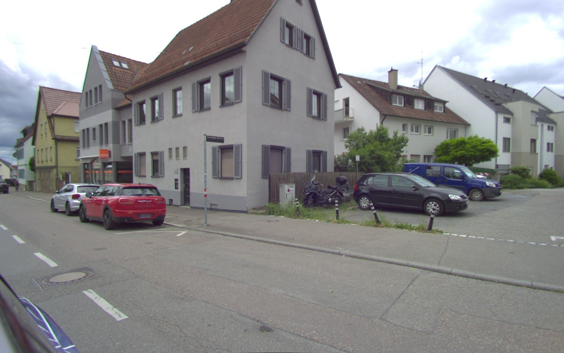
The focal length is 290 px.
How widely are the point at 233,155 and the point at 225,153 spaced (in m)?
0.81

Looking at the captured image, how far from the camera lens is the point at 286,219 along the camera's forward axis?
32.8ft

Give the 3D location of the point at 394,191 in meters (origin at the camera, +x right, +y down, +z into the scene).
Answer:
(4.37, 0.59, 10.92)

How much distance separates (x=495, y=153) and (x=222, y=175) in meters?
23.1

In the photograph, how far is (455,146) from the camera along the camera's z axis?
25.4 metres

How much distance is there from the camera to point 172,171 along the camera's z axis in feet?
51.8

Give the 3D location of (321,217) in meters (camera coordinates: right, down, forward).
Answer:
(1.48, 1.40, 9.94)

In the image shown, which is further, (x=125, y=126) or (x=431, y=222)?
(x=125, y=126)

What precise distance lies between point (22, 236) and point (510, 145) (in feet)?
125

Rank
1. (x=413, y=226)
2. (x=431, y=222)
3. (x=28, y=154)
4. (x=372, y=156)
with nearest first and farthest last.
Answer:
(x=413, y=226) → (x=431, y=222) → (x=372, y=156) → (x=28, y=154)

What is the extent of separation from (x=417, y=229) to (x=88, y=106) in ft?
87.8

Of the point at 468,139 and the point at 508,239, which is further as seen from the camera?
the point at 468,139

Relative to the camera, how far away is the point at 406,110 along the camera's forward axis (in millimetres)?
26981

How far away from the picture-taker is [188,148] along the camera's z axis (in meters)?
14.8

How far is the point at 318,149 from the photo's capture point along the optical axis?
52.7ft

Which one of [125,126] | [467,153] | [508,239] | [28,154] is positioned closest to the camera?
[508,239]

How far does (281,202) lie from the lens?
11.5 metres

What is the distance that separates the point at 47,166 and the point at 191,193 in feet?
95.9

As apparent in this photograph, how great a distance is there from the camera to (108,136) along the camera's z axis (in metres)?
21.9

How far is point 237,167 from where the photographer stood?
40.3ft

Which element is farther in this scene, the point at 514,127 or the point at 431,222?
the point at 514,127

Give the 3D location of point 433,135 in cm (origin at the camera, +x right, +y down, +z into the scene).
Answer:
(1495, -377, 2819)

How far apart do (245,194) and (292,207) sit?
210 centimetres
